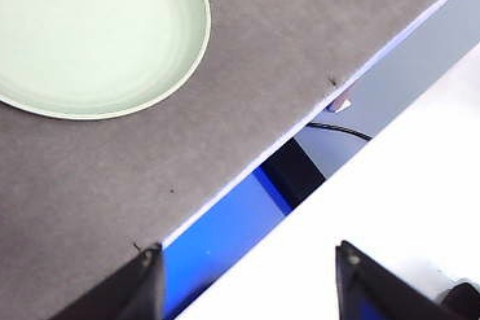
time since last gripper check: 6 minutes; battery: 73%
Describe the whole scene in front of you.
A pale green round plate, partly out of view, rests on a grey-brown surface with a few small dark marks. Past that surface's edge is a diagonal gap showing bright blue, black and grey areas and a thin black cable, with a bright white surface beyond it. My two dark gripper fingers show at the bottom.
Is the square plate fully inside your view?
The plate is round rather than square, and it's cut off by the edge of the view.
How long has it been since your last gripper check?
6 minutes
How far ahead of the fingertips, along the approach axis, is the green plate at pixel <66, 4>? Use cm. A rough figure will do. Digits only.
34
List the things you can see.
I can see a pale green plate, a grey-brown surface, a black cable, a bright blue area, a white surface and two dark gripper fingers.
